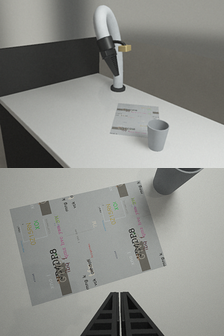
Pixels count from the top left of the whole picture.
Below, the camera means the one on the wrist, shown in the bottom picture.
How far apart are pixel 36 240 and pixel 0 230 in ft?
0.246

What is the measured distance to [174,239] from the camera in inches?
12.95

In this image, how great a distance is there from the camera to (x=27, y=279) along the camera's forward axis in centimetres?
30.4

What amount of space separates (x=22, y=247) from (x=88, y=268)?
0.472 feet

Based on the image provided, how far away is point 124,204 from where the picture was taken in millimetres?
332

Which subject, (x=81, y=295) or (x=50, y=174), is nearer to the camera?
(x=81, y=295)

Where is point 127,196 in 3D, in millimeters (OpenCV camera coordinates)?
(36, -130, 334)

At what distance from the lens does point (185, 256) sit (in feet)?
1.070

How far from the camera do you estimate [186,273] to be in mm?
322

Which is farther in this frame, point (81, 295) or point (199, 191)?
point (199, 191)

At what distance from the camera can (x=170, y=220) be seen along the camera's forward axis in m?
0.334

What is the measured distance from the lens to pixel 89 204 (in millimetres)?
328

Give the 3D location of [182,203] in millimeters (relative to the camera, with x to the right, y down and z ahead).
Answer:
(169, -117, 340)

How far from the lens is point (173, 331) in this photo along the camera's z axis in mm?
307

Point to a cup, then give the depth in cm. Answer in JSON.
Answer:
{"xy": [172, 179], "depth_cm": 26.8}

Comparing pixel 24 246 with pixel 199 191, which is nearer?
pixel 24 246

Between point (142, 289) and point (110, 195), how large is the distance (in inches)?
8.77
